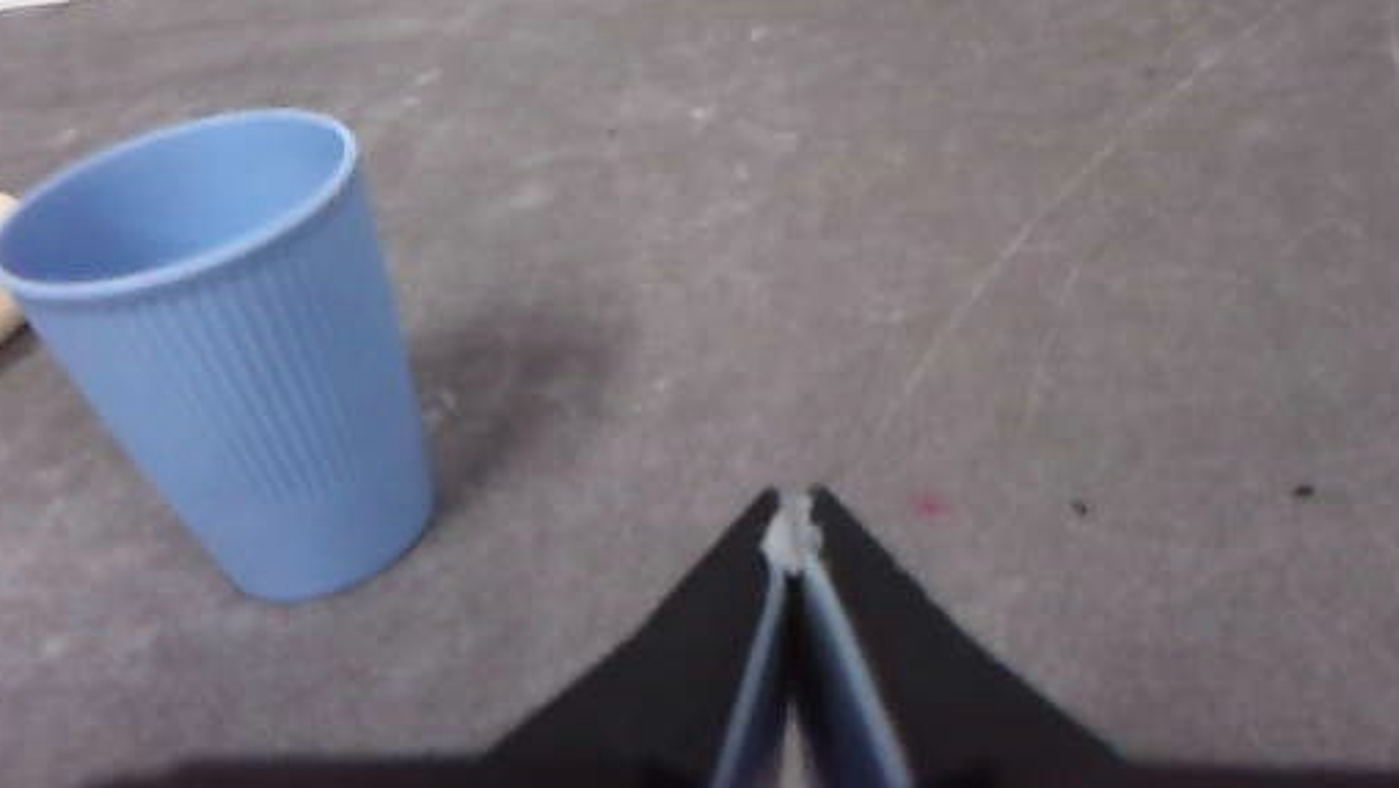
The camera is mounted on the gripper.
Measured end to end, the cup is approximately 122 mm.
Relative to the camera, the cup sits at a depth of 268 mm.
